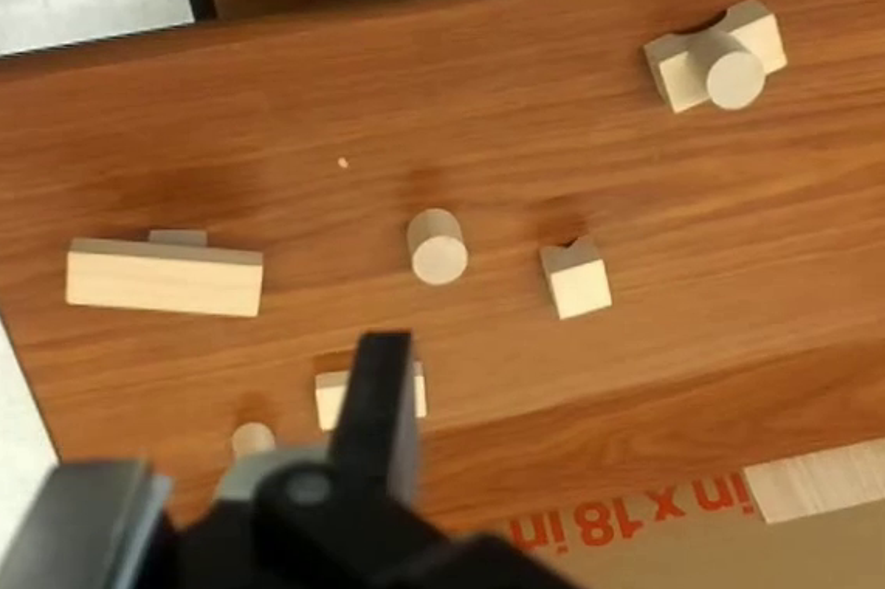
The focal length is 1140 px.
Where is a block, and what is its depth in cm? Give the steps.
Location: (124, 273)
Edge pixels: (68, 270), (261, 283)
Span in pixels = √((261 − 68)² + (283 − 270)²) = 193 px
Real span ≈ 9.0 cm
Depth = focal length × real span / span in pixels = 1140 × 9.0 / 193 = 53.2 cm
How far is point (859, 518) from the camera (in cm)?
74.8
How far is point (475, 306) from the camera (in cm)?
64.7
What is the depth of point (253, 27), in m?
0.542
